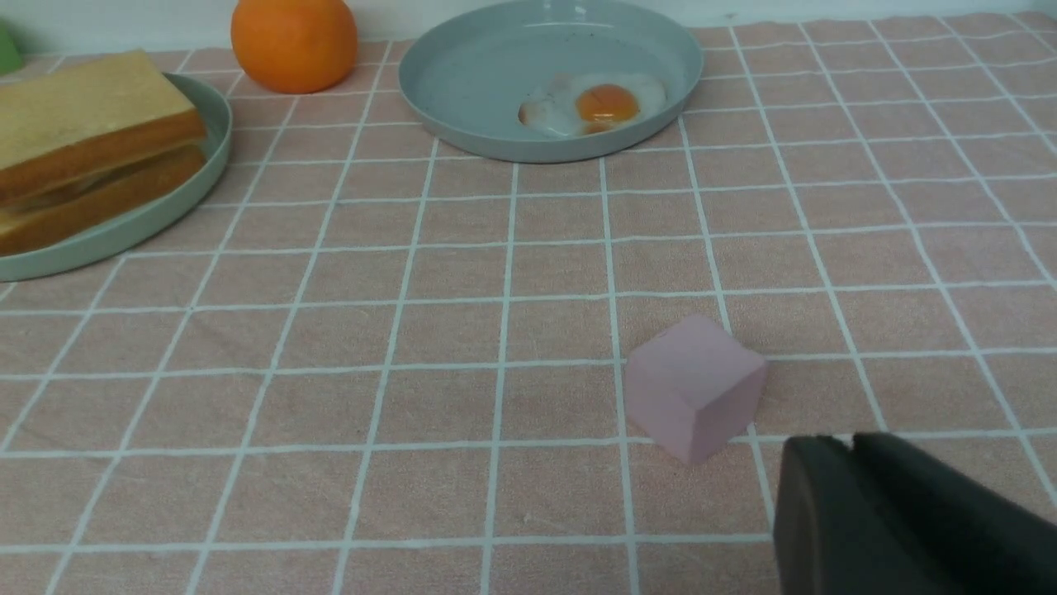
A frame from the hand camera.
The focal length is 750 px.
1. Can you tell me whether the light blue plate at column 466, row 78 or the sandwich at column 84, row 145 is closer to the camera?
the sandwich
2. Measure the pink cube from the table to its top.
0.038 m
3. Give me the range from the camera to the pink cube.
0.250 m
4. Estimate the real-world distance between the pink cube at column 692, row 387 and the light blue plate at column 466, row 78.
0.318 m
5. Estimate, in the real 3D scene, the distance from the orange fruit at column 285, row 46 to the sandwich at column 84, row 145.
0.151 m
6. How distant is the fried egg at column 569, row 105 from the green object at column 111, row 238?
0.254 m
